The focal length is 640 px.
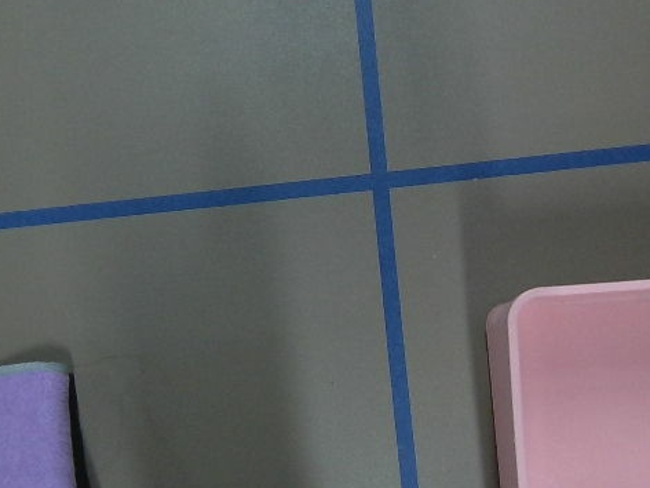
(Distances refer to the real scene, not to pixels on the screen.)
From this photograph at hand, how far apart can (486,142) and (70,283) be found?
26.7cm

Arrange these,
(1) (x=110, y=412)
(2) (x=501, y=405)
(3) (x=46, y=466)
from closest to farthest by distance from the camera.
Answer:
(2) (x=501, y=405), (3) (x=46, y=466), (1) (x=110, y=412)

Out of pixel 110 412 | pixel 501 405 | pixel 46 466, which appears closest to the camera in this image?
pixel 501 405

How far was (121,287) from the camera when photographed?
39.1 centimetres

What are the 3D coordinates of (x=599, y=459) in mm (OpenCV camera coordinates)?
(159, 125, 361)

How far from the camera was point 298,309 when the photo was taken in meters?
0.383

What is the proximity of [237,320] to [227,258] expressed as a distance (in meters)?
0.038

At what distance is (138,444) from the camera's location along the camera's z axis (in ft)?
1.258

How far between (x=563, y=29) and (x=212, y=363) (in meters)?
0.292

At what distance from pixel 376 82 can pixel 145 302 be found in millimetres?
195

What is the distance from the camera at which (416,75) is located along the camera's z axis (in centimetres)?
39.0

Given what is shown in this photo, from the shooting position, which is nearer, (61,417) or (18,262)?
(61,417)

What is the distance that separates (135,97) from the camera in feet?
1.310

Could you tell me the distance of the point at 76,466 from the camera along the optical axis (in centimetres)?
38.6

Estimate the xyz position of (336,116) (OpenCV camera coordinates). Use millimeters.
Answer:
(7, -77, 391)

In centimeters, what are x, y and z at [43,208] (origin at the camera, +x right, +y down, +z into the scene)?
(-17.4, -2.2, 39.8)

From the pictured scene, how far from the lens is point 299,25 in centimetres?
39.7

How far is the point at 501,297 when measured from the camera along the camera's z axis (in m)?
0.376

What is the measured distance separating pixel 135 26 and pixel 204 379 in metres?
0.222

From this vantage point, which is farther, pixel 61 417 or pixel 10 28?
pixel 10 28

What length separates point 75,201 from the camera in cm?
39.7

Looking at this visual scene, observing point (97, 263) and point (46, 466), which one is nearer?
point (46, 466)

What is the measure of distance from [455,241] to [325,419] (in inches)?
5.18
